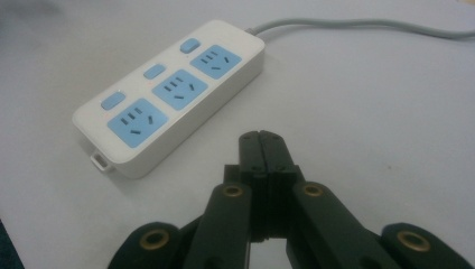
Q1. The power strip — real length?
A1. 0.176m.

Q2. From where this photo was taken, how far away is the power strip?
A2. 0.192m.

